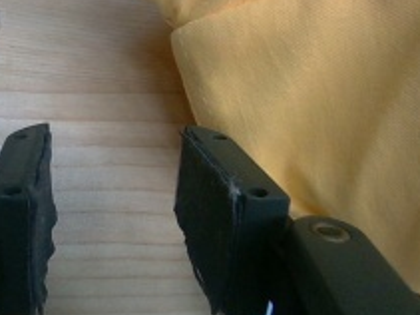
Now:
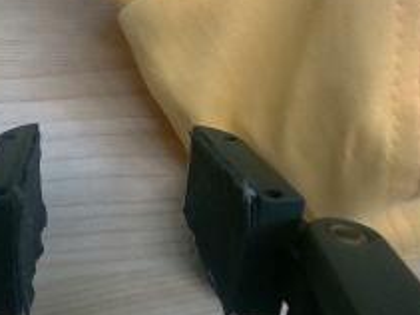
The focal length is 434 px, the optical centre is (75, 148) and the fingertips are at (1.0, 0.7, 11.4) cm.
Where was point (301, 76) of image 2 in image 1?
[386, 126]
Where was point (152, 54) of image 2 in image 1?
[207, 83]
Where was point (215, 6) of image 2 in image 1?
[291, 37]
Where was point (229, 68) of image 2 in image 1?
[296, 107]
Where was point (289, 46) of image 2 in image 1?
[372, 90]
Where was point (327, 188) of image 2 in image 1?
[403, 254]
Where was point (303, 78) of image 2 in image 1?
[388, 128]
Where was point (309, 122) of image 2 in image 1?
[390, 178]
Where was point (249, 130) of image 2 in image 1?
[310, 178]
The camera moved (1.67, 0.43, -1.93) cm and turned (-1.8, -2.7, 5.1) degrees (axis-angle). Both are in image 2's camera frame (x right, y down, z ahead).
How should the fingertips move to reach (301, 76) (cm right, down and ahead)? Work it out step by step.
Match in image 1: (386, 126)
Lens distortion: small
Without the rotation = (386, 126) rotated by (1.8, 2.7, -5.1) degrees = (415, 82)
Shift in x = 415 − 301 = 114 px
Pixels from centre = 415 − 75 = 340 px
Depth = (focal length × move right − pixels from centre × move ahead) ÷ shift = (434 × 1.67 − 340 × (-1.93)) ÷ 114 = (724.78 − (-656.2)) ÷ 114 = 1380.98 ÷ 114 = 12.1 cm
Right of the camera = (x − centre x) × depth ÷ focal length = (301 − 75) × 12.1 ÷ 434 = 6.3 cm
Down from the camera = (y − centre y) × depth ÷ focal length = (76 − 148) × 12.1 ÷ 434 = -2.0 cm
Offset = (right, down, depth) − fingertips = (6.3, -2.0, 12.1) − (1.0, 0.7, 11.4) = (5.3, -2.7, 0.7) cm
Between the fingers? no
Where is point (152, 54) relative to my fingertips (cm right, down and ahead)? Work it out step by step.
Match in image 1: (207, 83)
Lens distortion: small
Without the rotation = (207, 83) rotated by (1.8, 2.7, -5.1) degrees = (223, 55)
Shift in x = 223 − 152 = 71 px
Pixels from centre = 223 − 75 = 148 px
Depth = (focal length × move right − pixels from centre × move ahead) ÷ shift = (434 × 1.67 − 148 × (-1.93)) ÷ 71 = (724.78 − (-285.64)) ÷ 71 = 1010.42 ÷ 71 = 14.2 cm
Right of the camera = (x − centre x) × depth ÷ focal length = (152 − 75) × 14.2 ÷ 434 = 2.5 cm
Down from the camera = (y − centre y) × depth ÷ focal length = (54 − 148) × 14.2 ÷ 434 = -3.1 cm
Offset = (right, down, depth) − fingertips = (2.5, -3.1, 14.2) − (1.0, 0.7, 11.4) = (1.5, -3.8, 2.8) cm
Between the fingers? no
